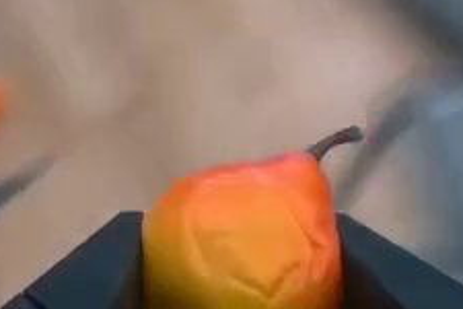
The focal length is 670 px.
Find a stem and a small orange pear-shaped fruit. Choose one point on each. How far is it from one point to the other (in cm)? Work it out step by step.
Stem: pixel (346, 136), depth ≈ 46.3 cm
Small orange pear-shaped fruit: pixel (241, 242), depth ≈ 8.9 cm
Offset across the image ≈ 10.7 cm
Depth offset = 46.3 - 8.9 = 37.4 cm
Distance = √(offset across the image² + depth offset²) = √(10.7² + 37.4²) = 38.9 cm
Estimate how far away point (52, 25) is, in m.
0.495
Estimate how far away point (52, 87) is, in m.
0.456
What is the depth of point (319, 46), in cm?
52.4
